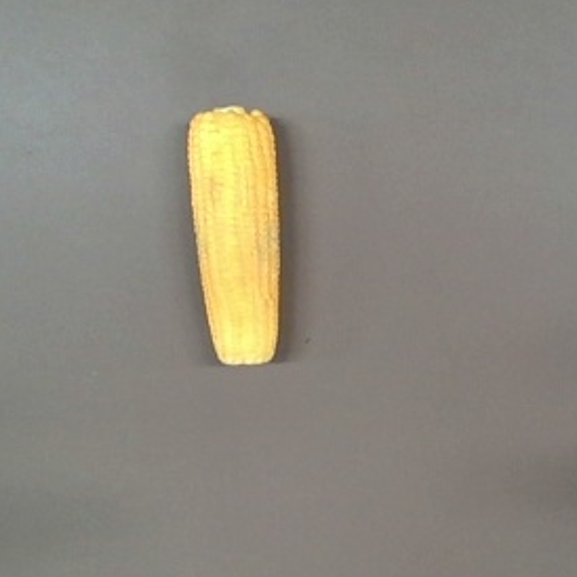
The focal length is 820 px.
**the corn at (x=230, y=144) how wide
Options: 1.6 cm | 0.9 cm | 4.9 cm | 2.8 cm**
4.9 cm

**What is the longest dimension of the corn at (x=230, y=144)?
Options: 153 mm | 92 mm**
153 mm

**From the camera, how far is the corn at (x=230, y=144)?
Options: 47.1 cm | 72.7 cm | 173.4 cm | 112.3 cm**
47.1 cm

